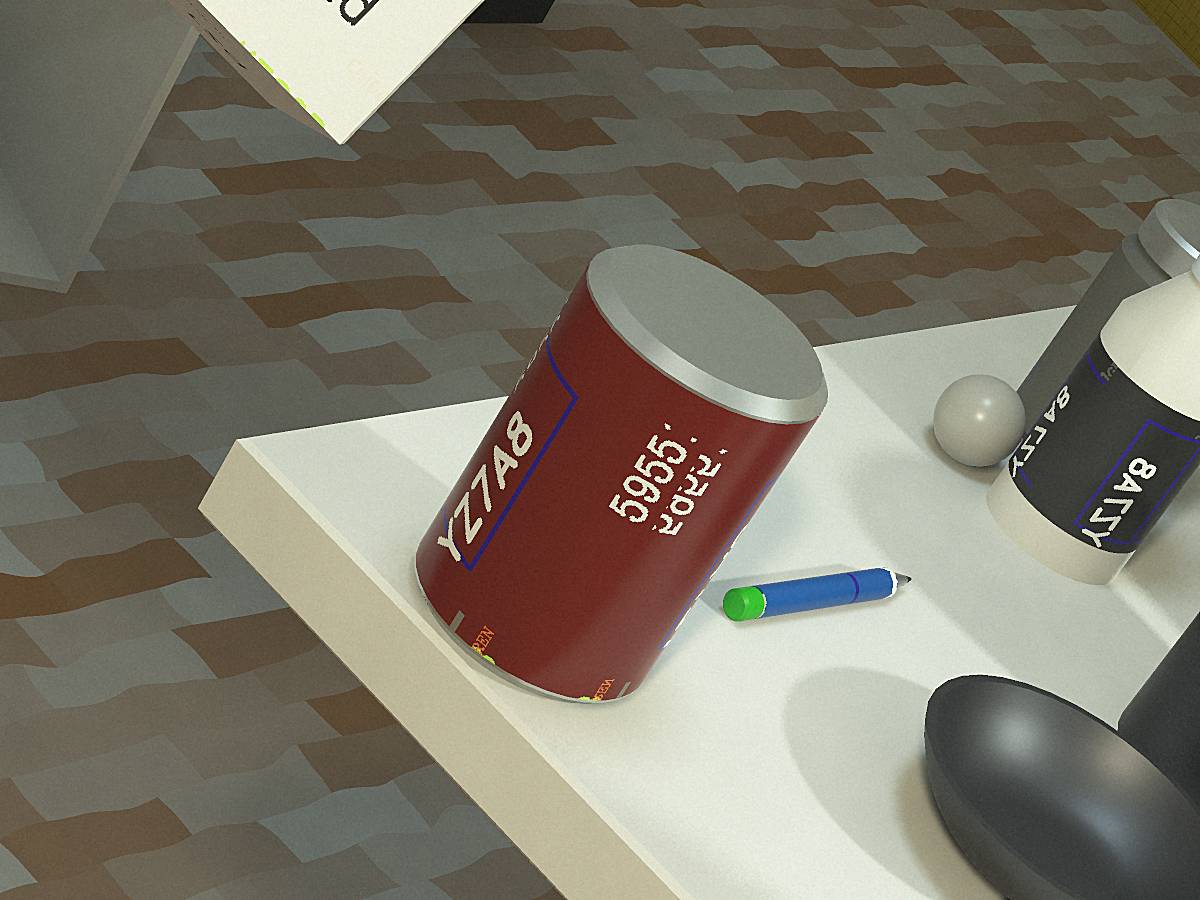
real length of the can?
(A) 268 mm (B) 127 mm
B

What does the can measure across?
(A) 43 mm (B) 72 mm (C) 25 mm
B

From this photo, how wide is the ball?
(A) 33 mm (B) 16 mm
A

